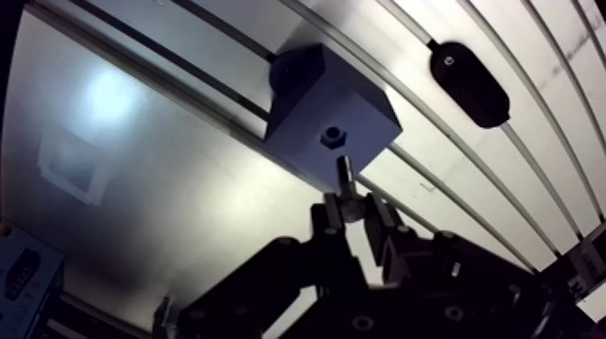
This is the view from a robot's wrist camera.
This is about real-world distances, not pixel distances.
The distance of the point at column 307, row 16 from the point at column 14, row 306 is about 52.2 cm.
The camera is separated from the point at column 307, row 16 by 26.7 cm.
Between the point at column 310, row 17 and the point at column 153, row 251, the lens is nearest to the point at column 310, row 17.
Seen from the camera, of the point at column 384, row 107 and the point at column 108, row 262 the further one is the point at column 108, row 262.
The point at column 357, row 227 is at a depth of 38.9 cm.
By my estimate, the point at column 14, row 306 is 34.8 cm from the camera.
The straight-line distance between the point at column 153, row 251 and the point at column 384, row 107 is 34.6 cm.
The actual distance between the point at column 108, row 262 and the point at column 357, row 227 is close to 36.2 cm.
